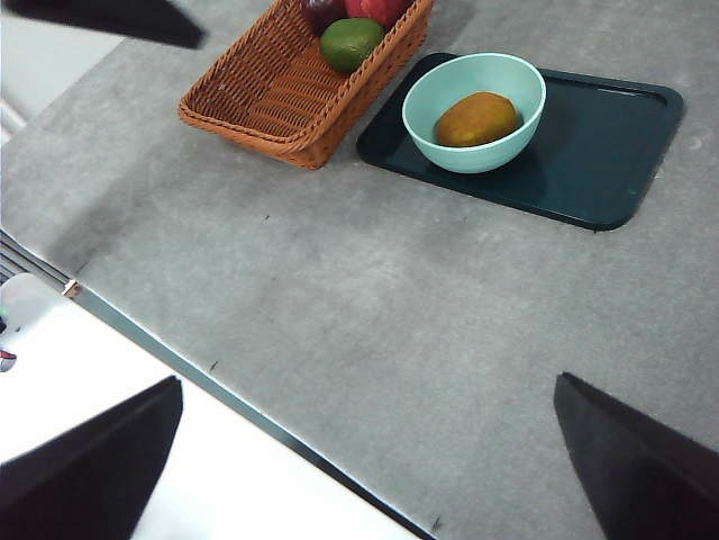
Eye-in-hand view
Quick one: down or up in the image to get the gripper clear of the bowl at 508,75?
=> down
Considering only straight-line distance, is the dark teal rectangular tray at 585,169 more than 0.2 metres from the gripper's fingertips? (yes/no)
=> yes
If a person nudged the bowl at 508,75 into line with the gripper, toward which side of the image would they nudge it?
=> left
